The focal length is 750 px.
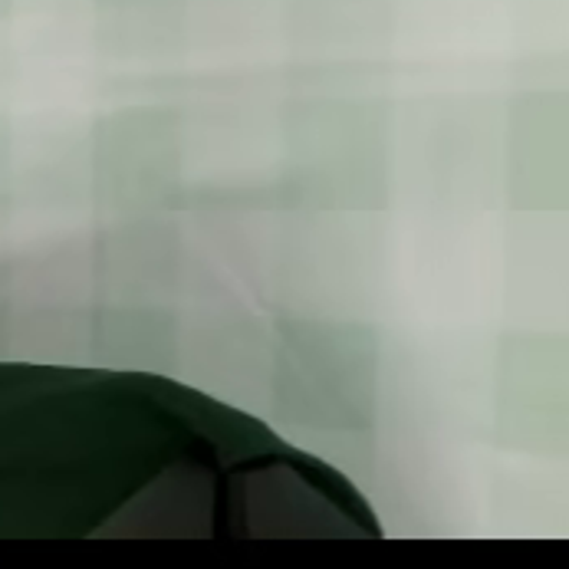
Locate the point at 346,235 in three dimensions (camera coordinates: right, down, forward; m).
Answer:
(0.022, -0.018, 0.273)

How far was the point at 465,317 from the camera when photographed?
0.261 metres

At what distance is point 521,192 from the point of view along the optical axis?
0.845 ft

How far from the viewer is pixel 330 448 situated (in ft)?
0.897

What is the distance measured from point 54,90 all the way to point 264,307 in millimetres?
126

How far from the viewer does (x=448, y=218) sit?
10.38 inches

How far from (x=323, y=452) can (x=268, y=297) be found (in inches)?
2.36

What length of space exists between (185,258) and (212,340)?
34mm

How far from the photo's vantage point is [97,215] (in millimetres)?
301

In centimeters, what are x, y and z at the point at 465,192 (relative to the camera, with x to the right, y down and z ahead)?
(6.1, -3.1, 26.2)

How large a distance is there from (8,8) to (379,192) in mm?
177

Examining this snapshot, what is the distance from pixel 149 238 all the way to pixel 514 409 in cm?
14.7

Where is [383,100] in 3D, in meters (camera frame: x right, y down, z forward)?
(0.034, -0.064, 0.269)

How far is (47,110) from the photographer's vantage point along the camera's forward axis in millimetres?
305

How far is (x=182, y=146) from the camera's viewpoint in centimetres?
29.0

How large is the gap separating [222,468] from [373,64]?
0.541 ft

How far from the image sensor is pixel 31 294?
0.310m

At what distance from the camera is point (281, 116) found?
0.279 metres
